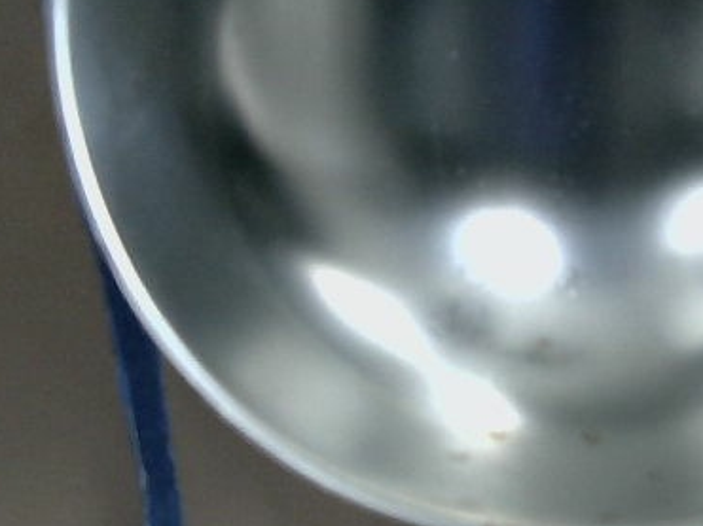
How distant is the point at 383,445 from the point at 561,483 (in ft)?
0.07

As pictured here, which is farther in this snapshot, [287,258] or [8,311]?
[8,311]

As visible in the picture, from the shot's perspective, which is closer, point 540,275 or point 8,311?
point 540,275

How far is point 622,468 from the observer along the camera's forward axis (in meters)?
0.10

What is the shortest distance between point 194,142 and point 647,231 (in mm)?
59

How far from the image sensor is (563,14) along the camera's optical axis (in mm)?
117

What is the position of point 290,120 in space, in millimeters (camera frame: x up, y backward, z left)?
(18, -115, 8)

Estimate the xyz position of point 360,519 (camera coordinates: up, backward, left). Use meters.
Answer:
(-0.044, -0.148, -0.002)

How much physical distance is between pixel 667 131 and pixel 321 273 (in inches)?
1.96

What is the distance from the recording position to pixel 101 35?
4.19 inches

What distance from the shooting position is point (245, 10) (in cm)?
11.3

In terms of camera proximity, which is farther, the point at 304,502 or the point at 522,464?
the point at 304,502

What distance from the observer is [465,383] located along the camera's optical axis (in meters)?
0.11

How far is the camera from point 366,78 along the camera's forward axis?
4.62 inches

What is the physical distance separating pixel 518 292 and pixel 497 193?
14 mm

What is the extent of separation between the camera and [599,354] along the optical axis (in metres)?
0.11

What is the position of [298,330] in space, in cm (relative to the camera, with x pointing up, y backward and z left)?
(-0.8, -11.0, 0.7)

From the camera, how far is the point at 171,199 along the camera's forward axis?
0.355 feet

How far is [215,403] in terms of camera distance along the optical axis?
0.10 metres

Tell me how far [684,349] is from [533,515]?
3.3 centimetres
